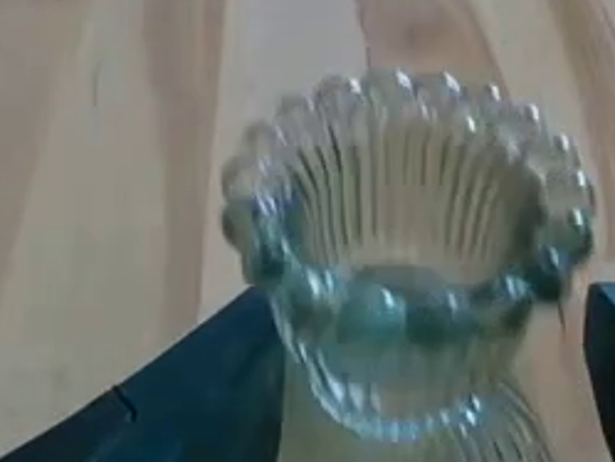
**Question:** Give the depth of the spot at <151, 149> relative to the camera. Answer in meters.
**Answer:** 0.227 meters.

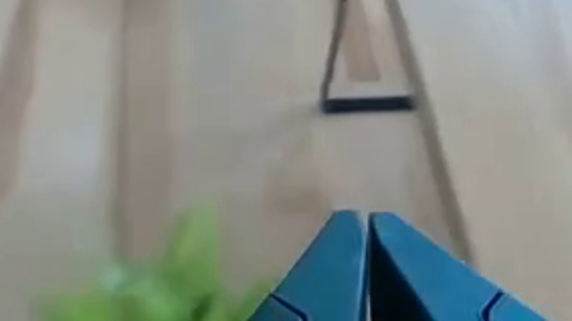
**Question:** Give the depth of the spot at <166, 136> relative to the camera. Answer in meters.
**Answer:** 0.394 meters.

